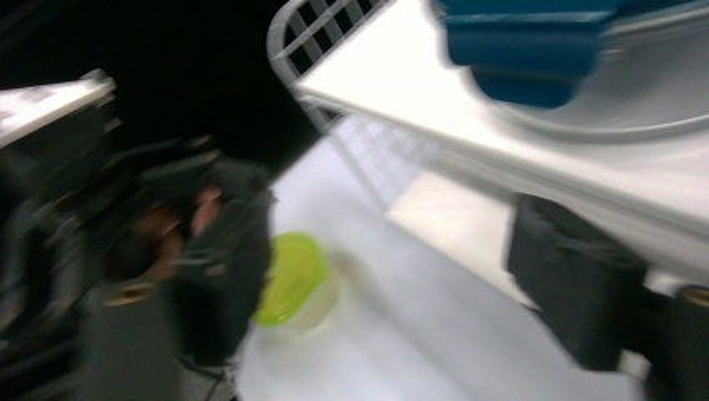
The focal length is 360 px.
**Does the small lime-lidded container located at [291, 279] fall at a range of less than 20 centimetres from the camera? Return JSON.**
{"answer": false}

**How long would a straight line from the small lime-lidded container located at [291, 279] to the spot at [276, 341] be (centimetres)? Return JSON.**
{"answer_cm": 8.2}

**Work out how far the spot at [642, 249] is from the spot at [338, 164]. Report lengths in centimetres. Return JSON.**
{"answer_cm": 37.3}

**quick q: the spot at [276, 341] under 96 centimetres from the cam? Return JSON.**
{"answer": true}

